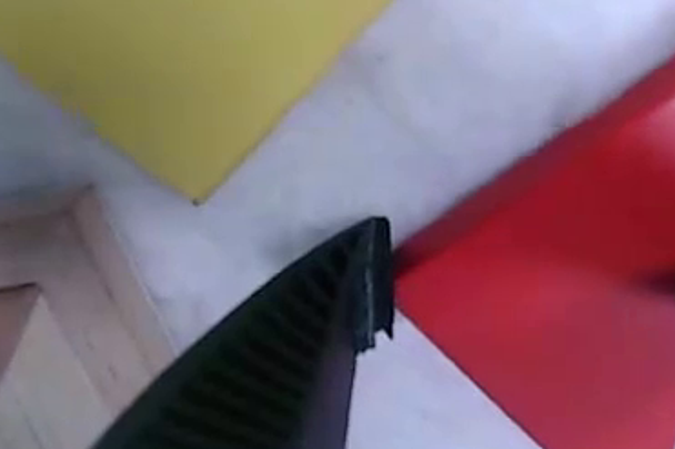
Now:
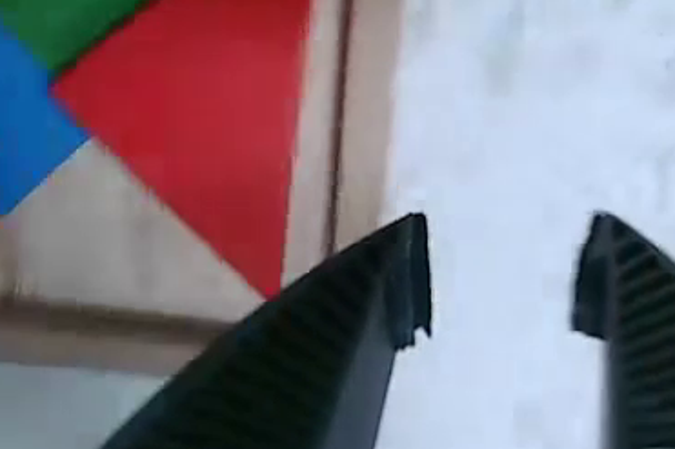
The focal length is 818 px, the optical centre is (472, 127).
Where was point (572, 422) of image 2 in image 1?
out of view
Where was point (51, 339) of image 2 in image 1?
out of view
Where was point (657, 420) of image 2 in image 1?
on the gripper
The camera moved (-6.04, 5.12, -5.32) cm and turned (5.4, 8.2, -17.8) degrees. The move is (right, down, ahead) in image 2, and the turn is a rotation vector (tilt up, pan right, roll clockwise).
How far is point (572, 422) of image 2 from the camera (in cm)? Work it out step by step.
In image 1: out of view, so can't triangulate
Estimated depth ≈ 20.6 cm
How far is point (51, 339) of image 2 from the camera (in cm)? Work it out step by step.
In image 1: out of view, so can't triangulate
Estimated depth ≈ 19.5 cm
